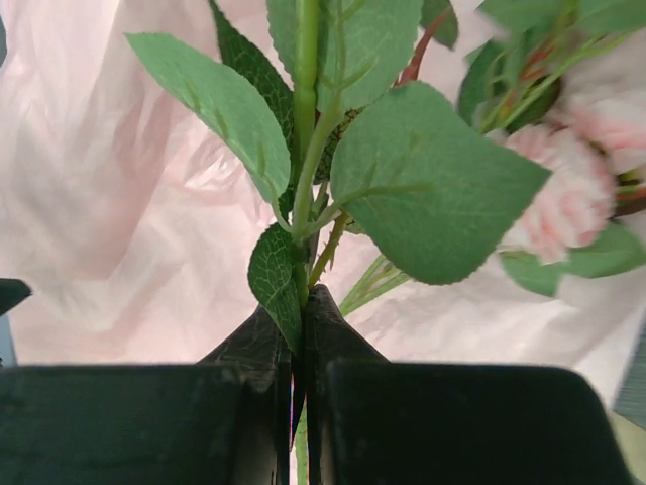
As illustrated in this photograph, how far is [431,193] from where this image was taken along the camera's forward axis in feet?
0.280

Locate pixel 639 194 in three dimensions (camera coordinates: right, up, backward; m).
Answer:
(0.155, 0.024, -0.217)

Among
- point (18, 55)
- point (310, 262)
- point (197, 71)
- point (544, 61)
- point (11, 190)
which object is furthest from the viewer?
point (11, 190)

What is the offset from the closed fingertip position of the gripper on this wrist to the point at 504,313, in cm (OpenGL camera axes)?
(12.3, -2.8, -13.3)

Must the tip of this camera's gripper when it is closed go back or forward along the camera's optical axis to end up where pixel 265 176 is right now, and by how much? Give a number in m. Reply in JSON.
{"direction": "back", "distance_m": 0.055}

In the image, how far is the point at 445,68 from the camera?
0.302 meters

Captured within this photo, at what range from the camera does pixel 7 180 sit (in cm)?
35.6

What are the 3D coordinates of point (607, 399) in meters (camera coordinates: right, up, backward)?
(0.159, -0.088, -0.247)

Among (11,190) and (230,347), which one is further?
(11,190)

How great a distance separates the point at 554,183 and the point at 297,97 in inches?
6.42

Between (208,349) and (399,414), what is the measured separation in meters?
0.421

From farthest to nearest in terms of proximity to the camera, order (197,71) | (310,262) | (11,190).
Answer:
(11,190) > (310,262) > (197,71)

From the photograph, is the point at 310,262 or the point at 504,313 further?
the point at 504,313

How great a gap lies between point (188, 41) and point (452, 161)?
0.834ft

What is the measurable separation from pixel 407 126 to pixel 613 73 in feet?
0.681

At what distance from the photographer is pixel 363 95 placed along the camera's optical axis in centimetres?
9.1

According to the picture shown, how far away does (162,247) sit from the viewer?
407 mm

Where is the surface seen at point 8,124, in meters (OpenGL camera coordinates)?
(-0.244, 0.091, -0.328)

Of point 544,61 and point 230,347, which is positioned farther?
point 544,61

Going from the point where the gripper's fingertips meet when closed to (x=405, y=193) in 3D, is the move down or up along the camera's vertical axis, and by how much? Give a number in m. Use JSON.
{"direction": "up", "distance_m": 0.027}

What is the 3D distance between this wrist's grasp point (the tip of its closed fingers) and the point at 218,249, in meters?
0.269

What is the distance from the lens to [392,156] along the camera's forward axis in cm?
8.9

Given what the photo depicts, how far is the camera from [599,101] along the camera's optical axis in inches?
8.35

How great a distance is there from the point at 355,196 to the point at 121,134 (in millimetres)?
277

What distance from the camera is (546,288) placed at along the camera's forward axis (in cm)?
26.8

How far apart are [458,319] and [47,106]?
0.325 m

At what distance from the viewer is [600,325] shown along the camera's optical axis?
25.1cm
